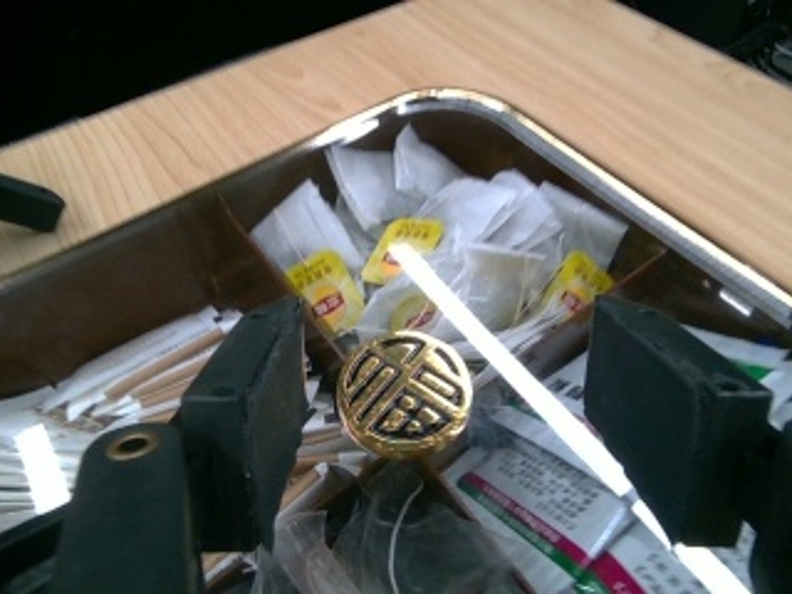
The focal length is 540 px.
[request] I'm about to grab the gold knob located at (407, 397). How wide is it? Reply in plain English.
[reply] roughly 1.3 inches
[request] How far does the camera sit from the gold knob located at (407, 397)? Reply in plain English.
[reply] I'd say 5.1 inches.
